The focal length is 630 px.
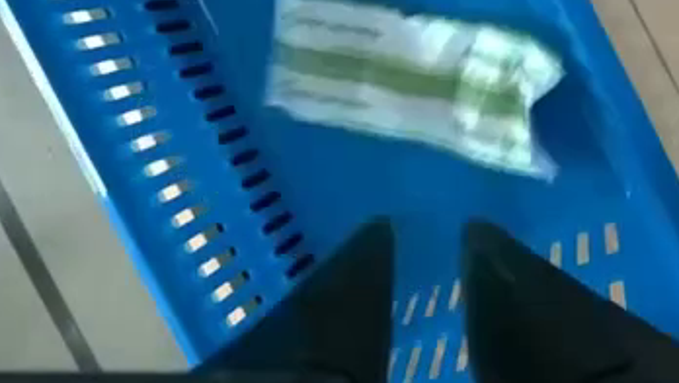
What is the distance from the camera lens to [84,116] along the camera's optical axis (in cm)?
15.2

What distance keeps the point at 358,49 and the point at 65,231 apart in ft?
3.73

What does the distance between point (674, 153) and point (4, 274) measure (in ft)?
4.43

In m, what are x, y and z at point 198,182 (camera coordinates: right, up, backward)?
(-0.037, 0.003, -0.170)

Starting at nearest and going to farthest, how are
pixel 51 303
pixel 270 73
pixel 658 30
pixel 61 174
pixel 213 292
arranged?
pixel 658 30 < pixel 213 292 < pixel 270 73 < pixel 61 174 < pixel 51 303

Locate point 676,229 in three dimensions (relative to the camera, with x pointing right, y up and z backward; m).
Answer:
(0.054, -0.006, -0.098)

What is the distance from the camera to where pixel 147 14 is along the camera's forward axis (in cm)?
17.5

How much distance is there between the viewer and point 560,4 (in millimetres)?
97

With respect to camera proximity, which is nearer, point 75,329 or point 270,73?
point 270,73

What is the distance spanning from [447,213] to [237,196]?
5.9 centimetres

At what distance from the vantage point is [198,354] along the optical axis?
0.15 meters

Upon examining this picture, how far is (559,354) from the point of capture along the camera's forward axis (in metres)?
0.07

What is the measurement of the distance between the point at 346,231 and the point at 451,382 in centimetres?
6.0

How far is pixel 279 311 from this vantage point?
0.07 meters

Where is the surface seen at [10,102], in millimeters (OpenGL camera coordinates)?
(-582, 160, -1147)

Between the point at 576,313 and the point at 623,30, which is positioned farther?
the point at 623,30

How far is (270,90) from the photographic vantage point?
0.19 m

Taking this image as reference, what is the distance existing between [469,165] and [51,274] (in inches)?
47.66

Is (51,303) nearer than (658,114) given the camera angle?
No

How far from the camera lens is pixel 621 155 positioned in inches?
4.05

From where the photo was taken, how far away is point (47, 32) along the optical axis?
152 mm

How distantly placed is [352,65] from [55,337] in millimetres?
1258

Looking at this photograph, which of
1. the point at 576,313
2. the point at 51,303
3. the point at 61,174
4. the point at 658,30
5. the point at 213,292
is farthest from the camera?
the point at 51,303
